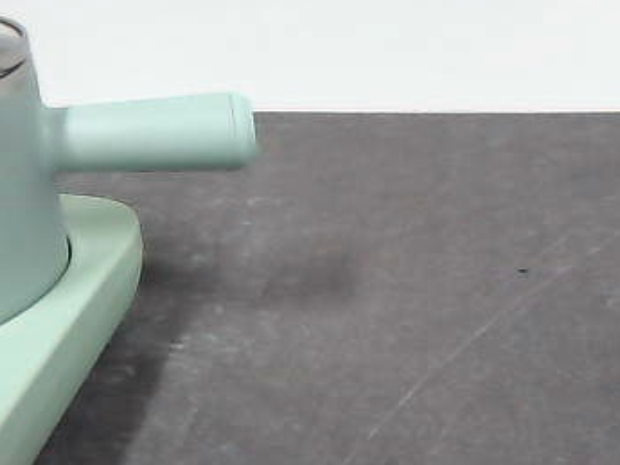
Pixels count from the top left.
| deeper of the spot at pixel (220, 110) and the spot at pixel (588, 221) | spot at pixel (588, 221) |
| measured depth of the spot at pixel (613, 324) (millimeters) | 395 |
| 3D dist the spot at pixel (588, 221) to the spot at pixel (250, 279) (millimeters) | 218 |
